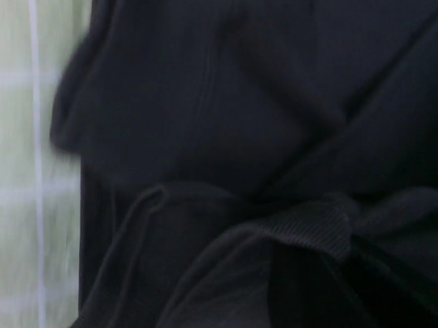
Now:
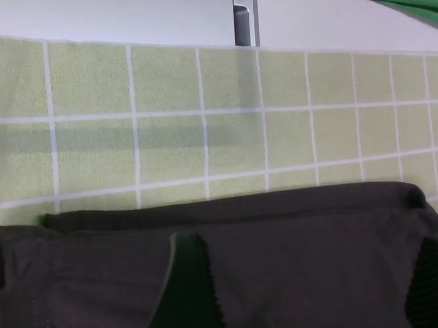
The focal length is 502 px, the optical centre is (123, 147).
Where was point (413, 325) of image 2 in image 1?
on the gripper
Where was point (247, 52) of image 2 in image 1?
out of view
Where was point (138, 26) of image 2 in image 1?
out of view
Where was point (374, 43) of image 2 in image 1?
out of view
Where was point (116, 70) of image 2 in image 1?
out of view
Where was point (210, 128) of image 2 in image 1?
out of view
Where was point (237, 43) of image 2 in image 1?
out of view
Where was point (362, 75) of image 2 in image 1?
out of view
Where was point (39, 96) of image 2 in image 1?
out of view
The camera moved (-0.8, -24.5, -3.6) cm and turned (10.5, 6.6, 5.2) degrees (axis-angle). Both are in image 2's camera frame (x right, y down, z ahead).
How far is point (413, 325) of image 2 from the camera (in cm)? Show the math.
In image 1: it moves with the camera, so can't triangulate
Estimated depth ≈ 11.3 cm
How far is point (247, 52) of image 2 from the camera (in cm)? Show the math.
In image 1: out of view, so can't triangulate
Estimated depth ≈ 30.2 cm
